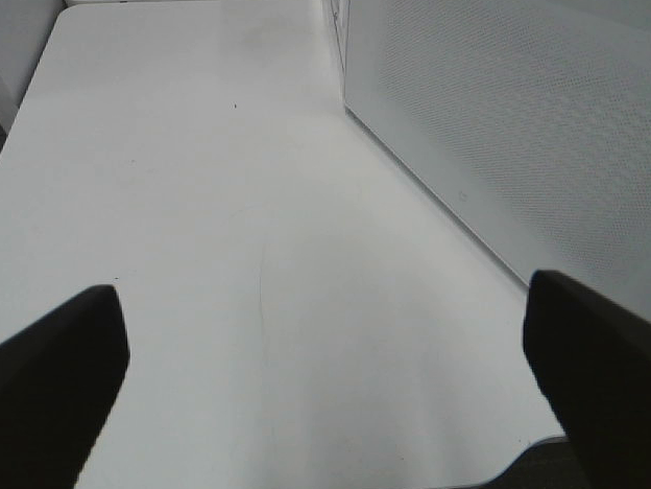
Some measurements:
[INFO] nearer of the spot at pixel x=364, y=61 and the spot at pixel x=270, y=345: the spot at pixel x=270, y=345
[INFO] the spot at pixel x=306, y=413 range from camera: 34.5 centimeters
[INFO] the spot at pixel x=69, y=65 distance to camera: 59.4 centimeters
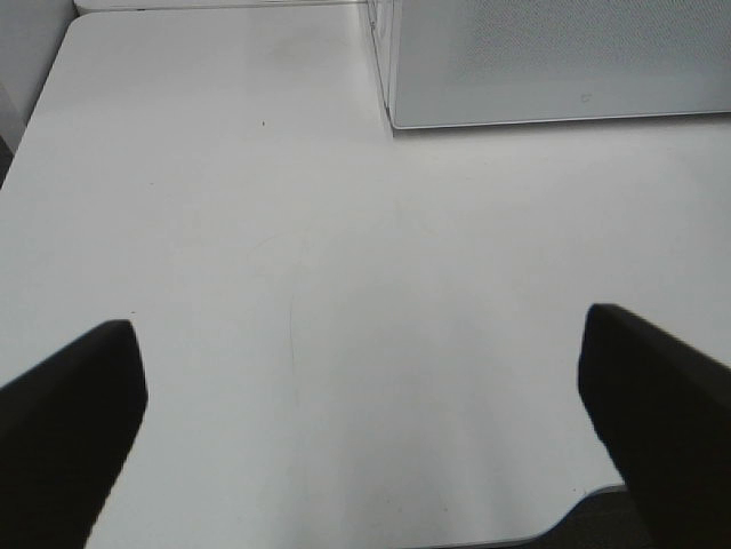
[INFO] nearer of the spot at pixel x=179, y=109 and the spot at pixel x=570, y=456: the spot at pixel x=570, y=456
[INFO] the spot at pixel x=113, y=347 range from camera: 10.8 centimeters
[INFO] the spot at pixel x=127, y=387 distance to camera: 11.4 centimeters
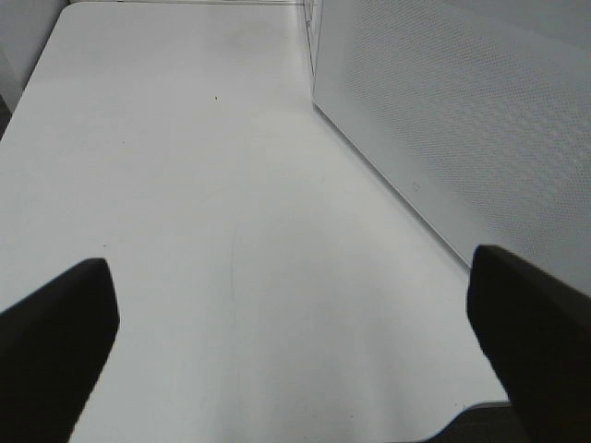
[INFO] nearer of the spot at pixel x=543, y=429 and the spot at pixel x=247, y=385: the spot at pixel x=543, y=429
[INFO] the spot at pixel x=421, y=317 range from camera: 37.9 centimeters
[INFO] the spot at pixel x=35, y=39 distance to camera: 59.4 centimeters
